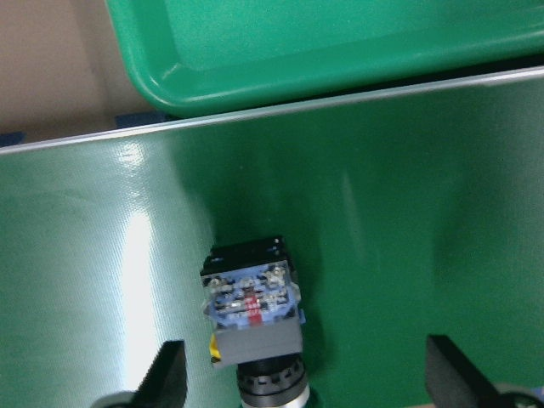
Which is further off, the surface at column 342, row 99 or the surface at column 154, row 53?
The surface at column 154, row 53.
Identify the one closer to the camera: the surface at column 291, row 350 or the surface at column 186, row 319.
The surface at column 291, row 350.
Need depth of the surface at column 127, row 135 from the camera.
6.0 inches.
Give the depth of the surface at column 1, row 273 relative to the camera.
6.5 inches.
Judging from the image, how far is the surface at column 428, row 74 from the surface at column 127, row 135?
5.5 inches.
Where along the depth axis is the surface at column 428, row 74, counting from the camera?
7.4 inches.
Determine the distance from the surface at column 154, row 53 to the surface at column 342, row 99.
3.8 inches.
